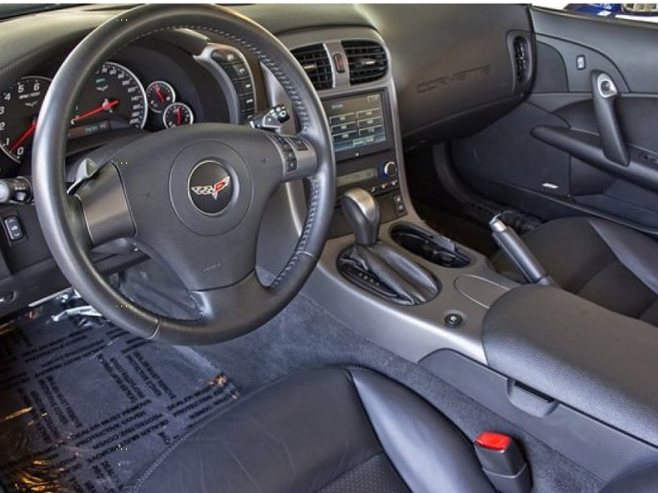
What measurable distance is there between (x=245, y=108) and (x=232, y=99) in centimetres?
3

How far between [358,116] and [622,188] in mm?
856

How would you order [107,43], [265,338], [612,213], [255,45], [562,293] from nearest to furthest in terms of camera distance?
[107,43]
[255,45]
[562,293]
[265,338]
[612,213]

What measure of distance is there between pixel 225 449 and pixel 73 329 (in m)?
0.93

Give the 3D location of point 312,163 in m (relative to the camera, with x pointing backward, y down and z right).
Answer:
(-1.12, -0.13, -0.03)

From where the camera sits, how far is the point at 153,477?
1.05 metres

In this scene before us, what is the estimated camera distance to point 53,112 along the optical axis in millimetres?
835

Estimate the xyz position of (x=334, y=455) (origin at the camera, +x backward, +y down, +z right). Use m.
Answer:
(-1.11, 0.34, 0.01)

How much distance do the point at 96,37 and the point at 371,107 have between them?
813 millimetres

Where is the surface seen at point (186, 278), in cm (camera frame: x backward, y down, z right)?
(-101, 5, -21)

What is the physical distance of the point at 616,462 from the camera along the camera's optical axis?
1002 mm

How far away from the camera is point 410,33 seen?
5.71 ft

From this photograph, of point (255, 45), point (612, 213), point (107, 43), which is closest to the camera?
point (107, 43)

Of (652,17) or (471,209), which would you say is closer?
(652,17)

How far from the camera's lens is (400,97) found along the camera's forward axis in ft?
5.69

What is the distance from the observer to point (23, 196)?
3.46ft

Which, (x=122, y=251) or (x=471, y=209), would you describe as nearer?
(x=122, y=251)

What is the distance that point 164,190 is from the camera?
96cm

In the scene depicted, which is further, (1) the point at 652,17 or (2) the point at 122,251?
(1) the point at 652,17

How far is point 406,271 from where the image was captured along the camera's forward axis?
1.40 metres

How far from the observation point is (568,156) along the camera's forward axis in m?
2.02

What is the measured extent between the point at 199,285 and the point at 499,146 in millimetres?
1414

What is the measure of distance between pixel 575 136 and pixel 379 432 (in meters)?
1.19
